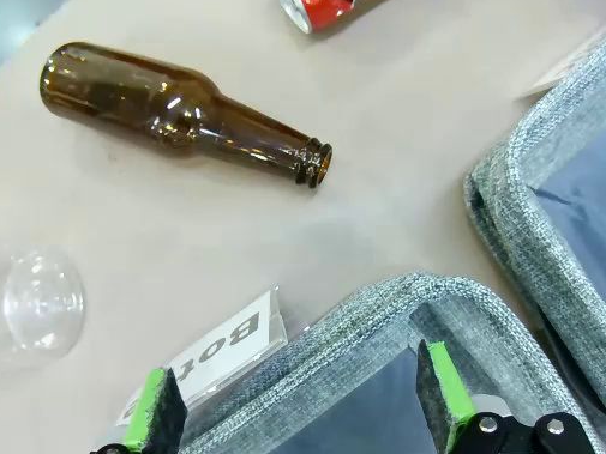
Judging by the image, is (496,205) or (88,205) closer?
(496,205)

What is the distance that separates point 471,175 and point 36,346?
31.3 centimetres

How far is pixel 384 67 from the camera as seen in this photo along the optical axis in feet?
0.875

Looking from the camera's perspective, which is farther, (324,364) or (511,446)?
(324,364)

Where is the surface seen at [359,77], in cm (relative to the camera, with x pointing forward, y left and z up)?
(26.8, -3.7, 9.6)

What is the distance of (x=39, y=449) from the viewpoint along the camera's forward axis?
0.252 meters

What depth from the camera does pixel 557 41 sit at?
25.7cm

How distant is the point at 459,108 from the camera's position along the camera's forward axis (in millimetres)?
258

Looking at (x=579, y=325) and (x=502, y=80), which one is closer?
(x=579, y=325)

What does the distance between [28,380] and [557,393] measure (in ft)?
1.087

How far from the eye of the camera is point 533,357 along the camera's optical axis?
6.23 inches

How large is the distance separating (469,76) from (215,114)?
0.538ft

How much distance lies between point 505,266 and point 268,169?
0.478 ft

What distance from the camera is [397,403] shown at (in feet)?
0.757

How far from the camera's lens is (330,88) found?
268 millimetres

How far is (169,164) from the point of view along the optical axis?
27.2 centimetres

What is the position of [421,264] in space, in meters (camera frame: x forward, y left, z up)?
(0.246, -0.069, -0.021)

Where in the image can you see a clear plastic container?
(4, 310)
